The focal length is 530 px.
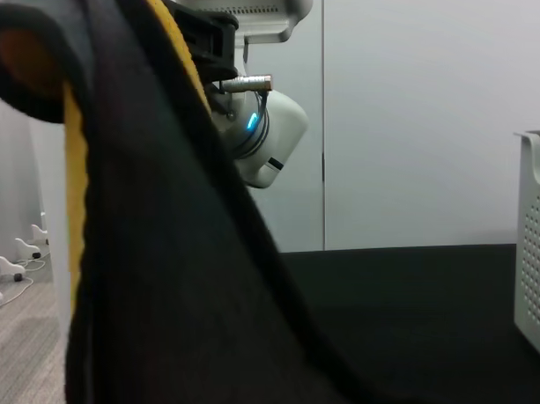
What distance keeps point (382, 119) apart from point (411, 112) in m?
0.044

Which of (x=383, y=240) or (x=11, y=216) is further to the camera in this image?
(x=11, y=216)

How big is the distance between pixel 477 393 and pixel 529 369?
70 mm

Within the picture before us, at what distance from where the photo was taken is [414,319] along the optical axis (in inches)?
22.01

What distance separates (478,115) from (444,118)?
53 mm

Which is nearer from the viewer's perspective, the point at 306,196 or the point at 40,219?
the point at 306,196

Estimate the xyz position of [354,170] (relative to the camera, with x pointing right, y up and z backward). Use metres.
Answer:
(0.126, 0.047, -0.791)

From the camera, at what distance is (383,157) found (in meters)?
0.792

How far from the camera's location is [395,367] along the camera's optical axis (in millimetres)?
459

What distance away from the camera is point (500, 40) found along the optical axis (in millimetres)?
777

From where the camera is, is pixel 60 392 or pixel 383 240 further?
pixel 60 392

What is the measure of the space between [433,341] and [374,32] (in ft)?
1.455

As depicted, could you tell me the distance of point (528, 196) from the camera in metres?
0.469

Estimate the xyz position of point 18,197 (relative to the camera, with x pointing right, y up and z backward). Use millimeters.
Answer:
(-1546, 27, -3315)

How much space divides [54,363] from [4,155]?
4.972 ft

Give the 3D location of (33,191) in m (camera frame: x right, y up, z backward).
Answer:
(-1.550, 0.069, -3.532)

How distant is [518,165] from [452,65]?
0.186m

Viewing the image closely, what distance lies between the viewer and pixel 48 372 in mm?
2063

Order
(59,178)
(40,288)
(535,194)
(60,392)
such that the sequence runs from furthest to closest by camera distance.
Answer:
1. (40,288)
2. (60,392)
3. (59,178)
4. (535,194)

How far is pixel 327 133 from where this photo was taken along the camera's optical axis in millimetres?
774

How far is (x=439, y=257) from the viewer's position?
75.5cm

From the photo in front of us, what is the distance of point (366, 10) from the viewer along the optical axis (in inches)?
29.35

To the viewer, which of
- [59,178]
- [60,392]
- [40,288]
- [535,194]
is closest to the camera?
[535,194]
